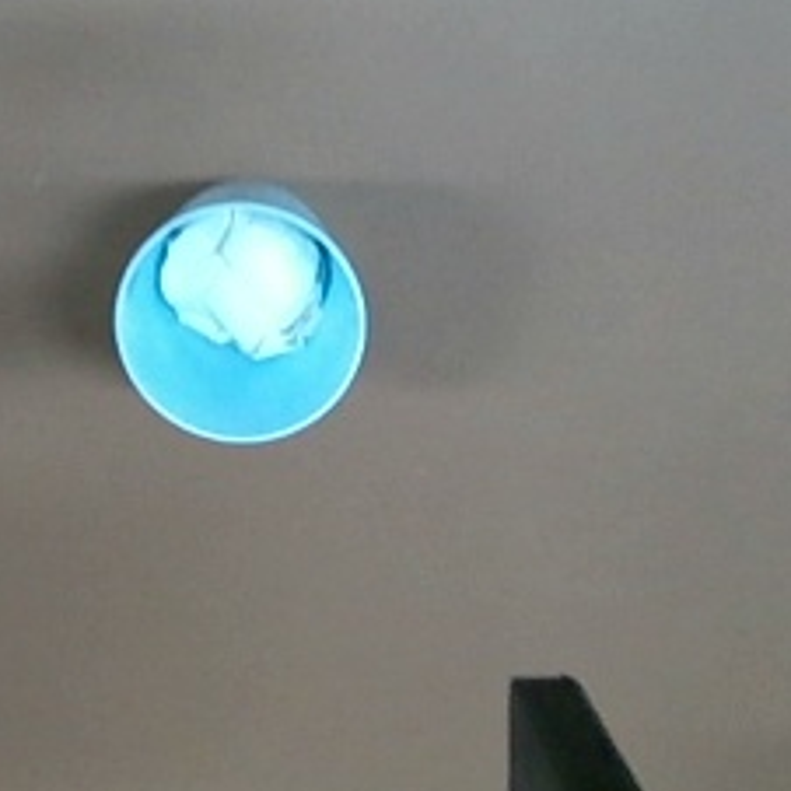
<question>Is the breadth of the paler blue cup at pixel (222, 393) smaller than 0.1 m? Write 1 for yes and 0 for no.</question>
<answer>1</answer>
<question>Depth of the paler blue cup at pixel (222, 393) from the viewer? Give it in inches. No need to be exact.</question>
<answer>18</answer>
